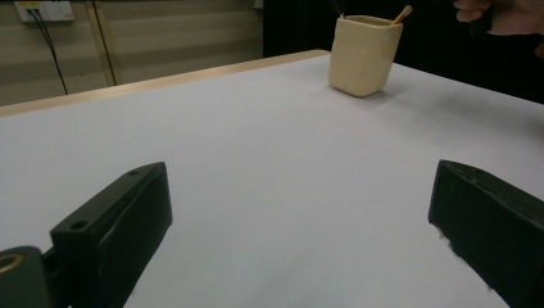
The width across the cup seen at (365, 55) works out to 9.5 centimetres.
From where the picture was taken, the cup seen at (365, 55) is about 41.5 centimetres away.
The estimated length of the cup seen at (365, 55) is 13.8 centimetres.
